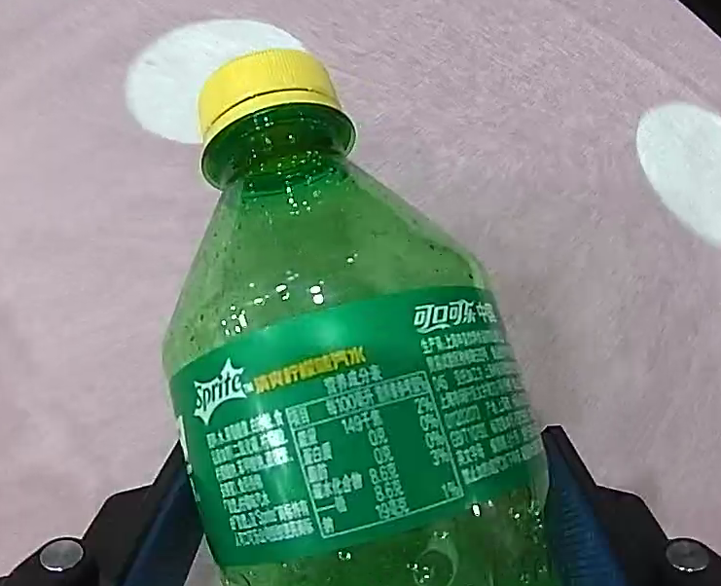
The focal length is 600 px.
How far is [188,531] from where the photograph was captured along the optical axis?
0.097 meters

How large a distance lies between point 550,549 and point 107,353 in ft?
0.438

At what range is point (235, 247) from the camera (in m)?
0.104

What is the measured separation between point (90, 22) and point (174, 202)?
120 mm

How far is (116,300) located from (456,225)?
0.110m

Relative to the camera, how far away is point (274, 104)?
11.1 cm

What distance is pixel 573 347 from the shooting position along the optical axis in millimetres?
174

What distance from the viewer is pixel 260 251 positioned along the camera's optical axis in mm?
100

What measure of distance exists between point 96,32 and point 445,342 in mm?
228

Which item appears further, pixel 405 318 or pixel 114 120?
pixel 114 120

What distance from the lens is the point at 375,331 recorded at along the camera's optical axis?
0.288 ft

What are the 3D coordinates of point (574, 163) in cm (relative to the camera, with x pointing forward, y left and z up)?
(20.6, -7.8, 4.8)

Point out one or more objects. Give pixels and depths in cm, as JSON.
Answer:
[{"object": "bottle", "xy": [366, 440], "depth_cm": 8.3}]

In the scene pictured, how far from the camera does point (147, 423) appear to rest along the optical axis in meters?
0.158

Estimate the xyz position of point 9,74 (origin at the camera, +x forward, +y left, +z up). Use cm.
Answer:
(21.9, 15.6, 9.6)

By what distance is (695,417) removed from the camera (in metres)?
0.164

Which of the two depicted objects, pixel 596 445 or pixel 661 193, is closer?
pixel 596 445

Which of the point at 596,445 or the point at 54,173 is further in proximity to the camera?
the point at 54,173
